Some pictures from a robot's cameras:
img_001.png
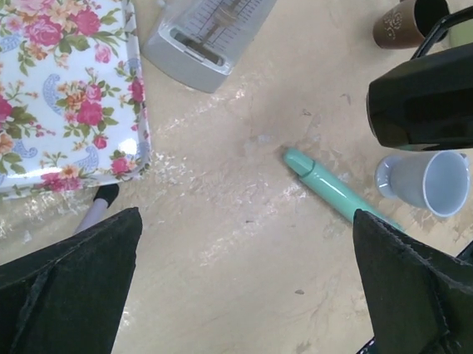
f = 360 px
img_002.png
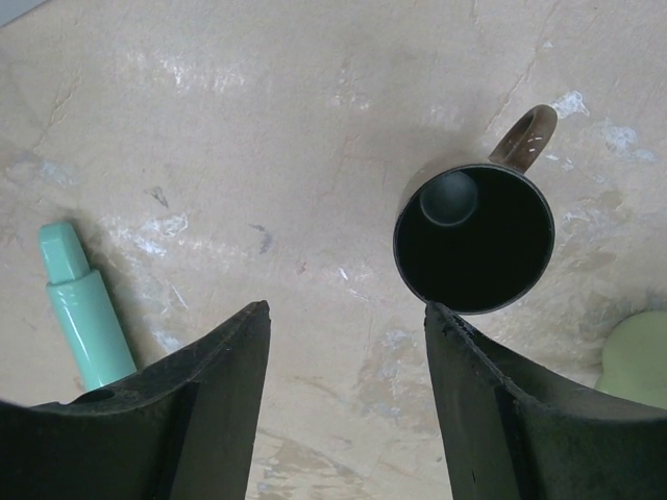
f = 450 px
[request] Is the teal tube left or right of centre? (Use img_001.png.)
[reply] Right.
